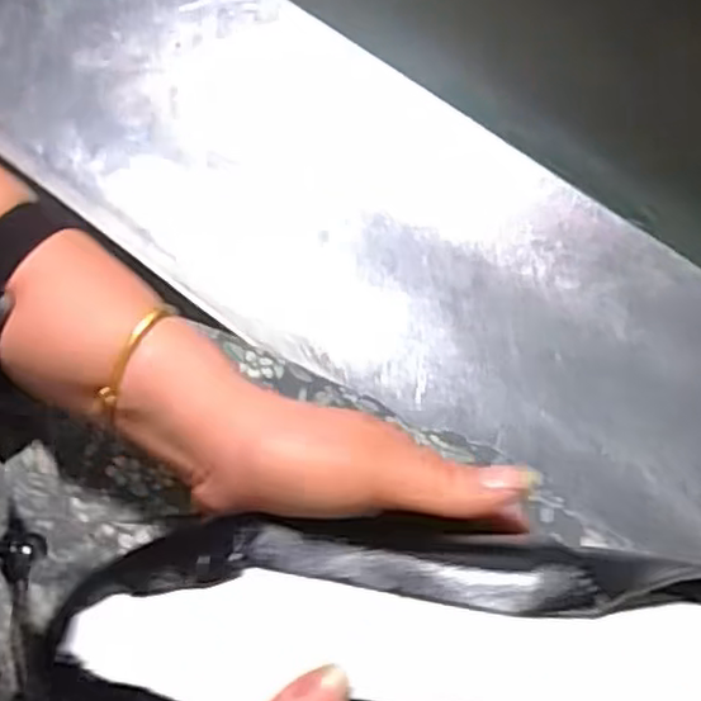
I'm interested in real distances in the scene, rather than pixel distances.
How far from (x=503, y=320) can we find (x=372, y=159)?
14.0 centimetres

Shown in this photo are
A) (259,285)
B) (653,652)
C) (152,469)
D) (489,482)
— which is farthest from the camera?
(259,285)

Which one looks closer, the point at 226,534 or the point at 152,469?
the point at 226,534

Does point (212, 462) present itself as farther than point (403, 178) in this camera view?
No

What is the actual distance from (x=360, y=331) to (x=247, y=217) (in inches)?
4.27

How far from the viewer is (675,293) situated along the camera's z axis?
580 millimetres

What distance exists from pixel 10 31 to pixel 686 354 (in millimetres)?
510

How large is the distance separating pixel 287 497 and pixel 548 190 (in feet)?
1.126

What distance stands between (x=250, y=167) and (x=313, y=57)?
0.100 meters

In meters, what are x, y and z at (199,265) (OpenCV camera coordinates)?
(-0.101, -0.057, 0.558)

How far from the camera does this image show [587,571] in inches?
12.28

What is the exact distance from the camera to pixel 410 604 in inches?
12.54

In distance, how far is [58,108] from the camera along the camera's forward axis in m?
0.571

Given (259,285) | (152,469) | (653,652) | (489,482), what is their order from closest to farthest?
1. (653,652)
2. (489,482)
3. (152,469)
4. (259,285)

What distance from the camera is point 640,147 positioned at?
66.0cm

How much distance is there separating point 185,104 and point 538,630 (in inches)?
16.90

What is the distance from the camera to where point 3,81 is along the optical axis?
56.7cm

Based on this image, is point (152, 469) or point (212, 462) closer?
point (212, 462)

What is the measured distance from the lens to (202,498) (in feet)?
1.137

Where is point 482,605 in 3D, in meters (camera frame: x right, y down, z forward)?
(0.045, 0.089, 0.313)

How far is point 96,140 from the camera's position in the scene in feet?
1.867

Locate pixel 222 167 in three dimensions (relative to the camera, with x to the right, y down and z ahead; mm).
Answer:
(-90, -127, 579)

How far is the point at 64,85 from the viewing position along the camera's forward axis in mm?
578
